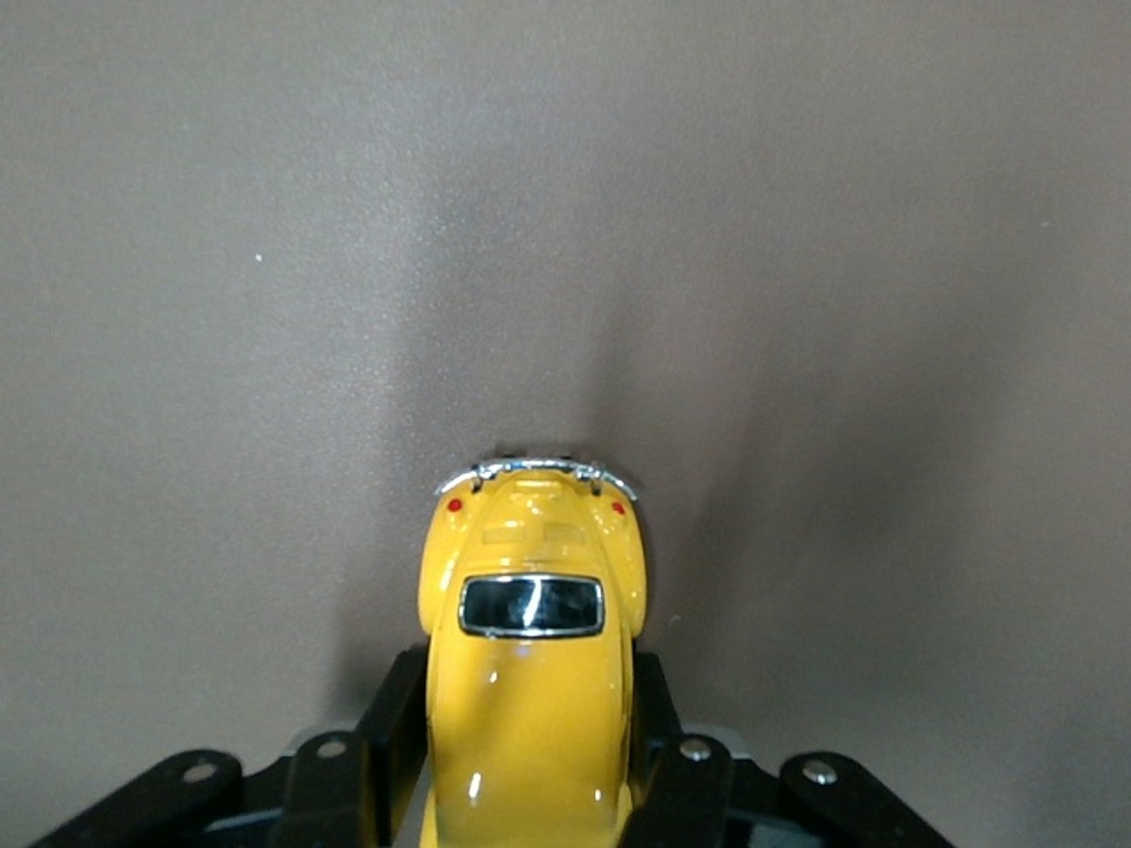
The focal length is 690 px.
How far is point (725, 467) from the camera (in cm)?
14.8
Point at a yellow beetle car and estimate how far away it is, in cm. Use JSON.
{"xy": [532, 601], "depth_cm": 12.6}
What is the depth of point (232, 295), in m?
0.142
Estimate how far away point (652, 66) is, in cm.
13.6
